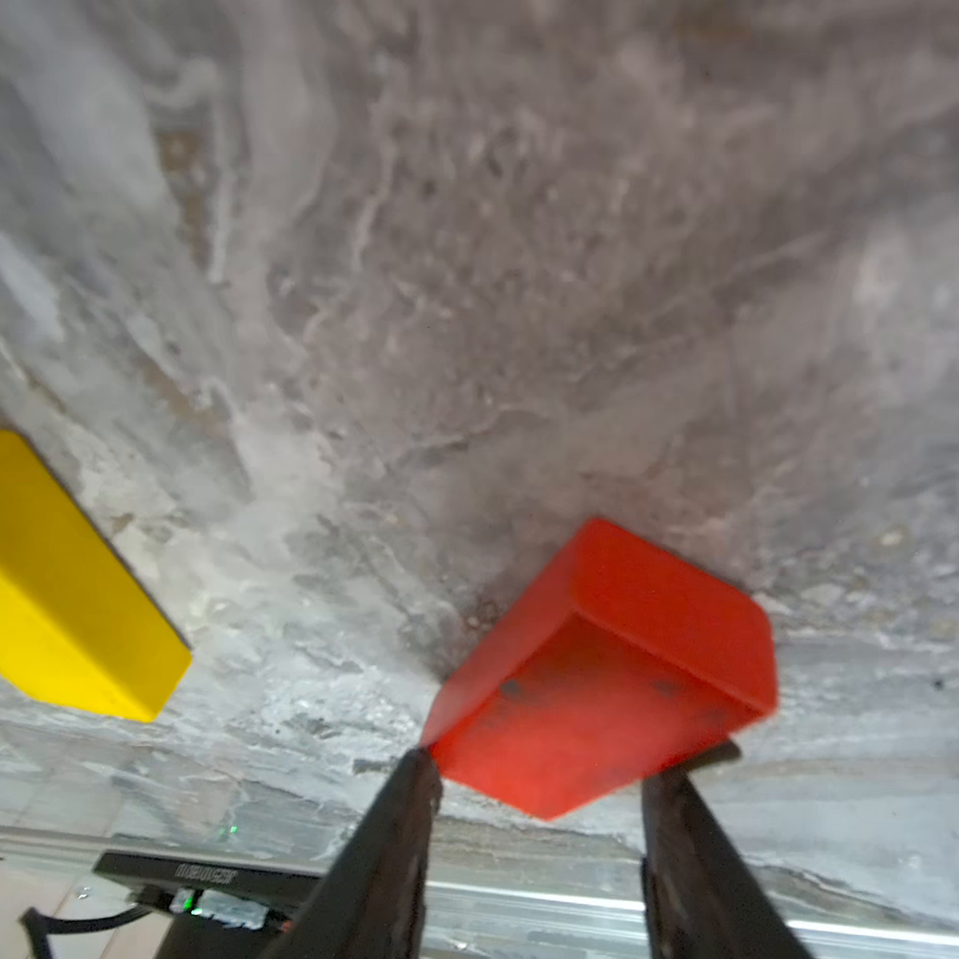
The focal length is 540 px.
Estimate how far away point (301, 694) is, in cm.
11.5
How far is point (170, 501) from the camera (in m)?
0.078
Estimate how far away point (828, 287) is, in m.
0.045
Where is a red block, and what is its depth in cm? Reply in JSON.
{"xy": [622, 667], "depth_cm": 6.5}
